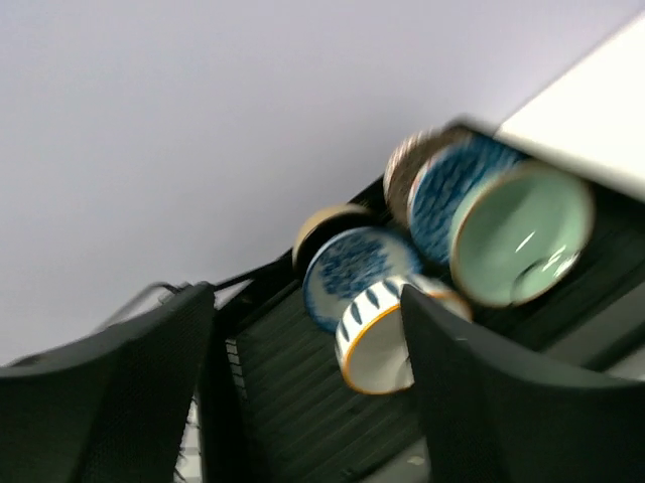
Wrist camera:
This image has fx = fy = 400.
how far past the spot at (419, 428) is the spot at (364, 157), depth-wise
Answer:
about 17.4 cm
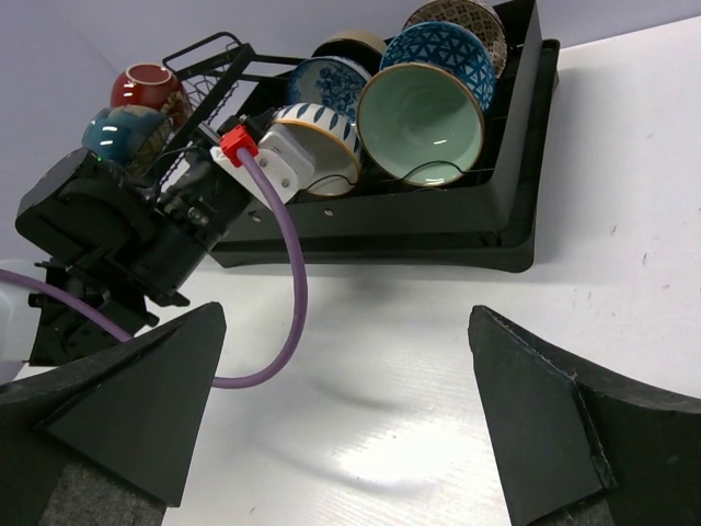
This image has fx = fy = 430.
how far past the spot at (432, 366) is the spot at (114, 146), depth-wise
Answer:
about 13.3 cm
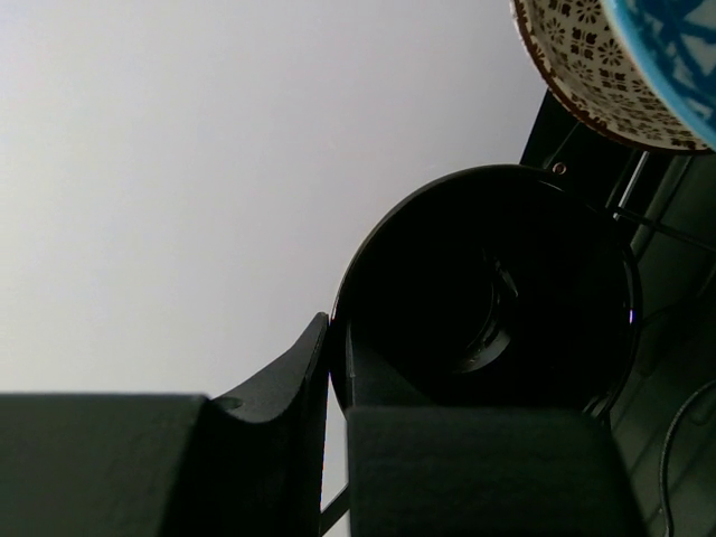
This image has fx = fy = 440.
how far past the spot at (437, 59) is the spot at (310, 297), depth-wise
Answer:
about 5.0 cm
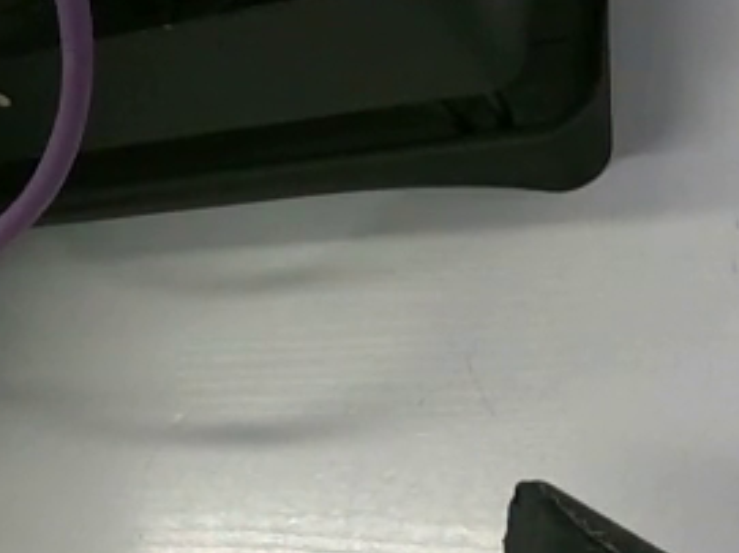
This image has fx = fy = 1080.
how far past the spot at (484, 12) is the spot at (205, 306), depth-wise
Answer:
about 10.6 cm
